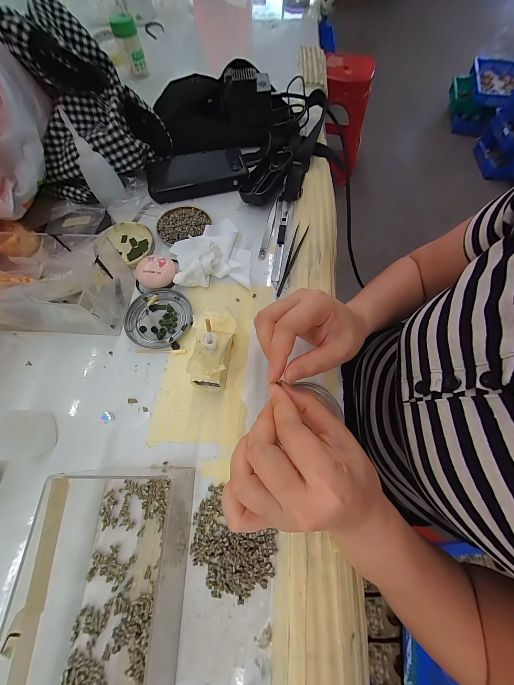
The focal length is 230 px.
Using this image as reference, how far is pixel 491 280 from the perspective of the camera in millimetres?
187

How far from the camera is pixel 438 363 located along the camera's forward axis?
210 mm

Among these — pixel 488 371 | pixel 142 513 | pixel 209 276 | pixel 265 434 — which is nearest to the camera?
pixel 265 434

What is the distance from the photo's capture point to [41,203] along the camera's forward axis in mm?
343

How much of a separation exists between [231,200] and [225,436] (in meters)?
0.351

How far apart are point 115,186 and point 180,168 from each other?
0.335ft

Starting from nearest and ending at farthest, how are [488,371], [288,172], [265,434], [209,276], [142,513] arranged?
[265,434] < [488,371] < [142,513] < [209,276] < [288,172]

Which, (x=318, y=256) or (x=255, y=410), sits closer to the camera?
(x=255, y=410)

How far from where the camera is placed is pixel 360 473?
0.493 ft

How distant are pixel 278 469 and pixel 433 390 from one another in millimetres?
166

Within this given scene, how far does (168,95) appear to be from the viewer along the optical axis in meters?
0.404

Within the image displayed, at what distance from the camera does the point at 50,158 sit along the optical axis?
0.336 metres

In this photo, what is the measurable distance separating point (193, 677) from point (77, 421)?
0.230m

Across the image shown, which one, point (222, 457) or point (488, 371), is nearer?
point (488, 371)

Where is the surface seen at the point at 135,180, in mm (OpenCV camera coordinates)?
(-201, -268, 379)

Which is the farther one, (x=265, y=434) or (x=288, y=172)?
(x=288, y=172)

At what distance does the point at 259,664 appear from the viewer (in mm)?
175

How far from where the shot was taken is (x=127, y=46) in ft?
1.596

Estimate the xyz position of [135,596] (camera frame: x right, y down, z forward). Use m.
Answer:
(-0.099, 0.206, 0.186)

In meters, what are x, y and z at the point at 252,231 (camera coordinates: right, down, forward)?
(-0.007, -0.165, 0.341)

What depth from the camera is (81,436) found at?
0.235 metres

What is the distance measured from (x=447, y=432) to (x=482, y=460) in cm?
2.7

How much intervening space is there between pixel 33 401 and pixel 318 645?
13.35 inches
